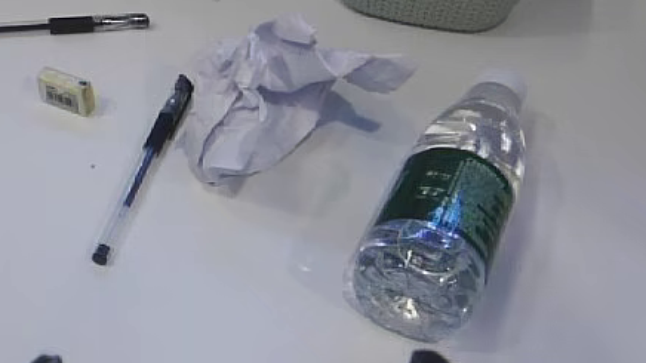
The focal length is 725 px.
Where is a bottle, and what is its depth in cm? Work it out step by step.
Location: (442, 209)
Endpoints: (396, 178), (502, 232)
Apparent span = sqrt((502 - 396)^2 + (232 - 178)^2) = 119 px
Actual span: about 5.8 cm
Depth = focal length * actual span / apparent span = 725 * 5.8 / 119 = 35.3 cm
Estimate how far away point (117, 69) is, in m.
0.485
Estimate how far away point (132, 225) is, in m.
0.406
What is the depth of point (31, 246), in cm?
39.5
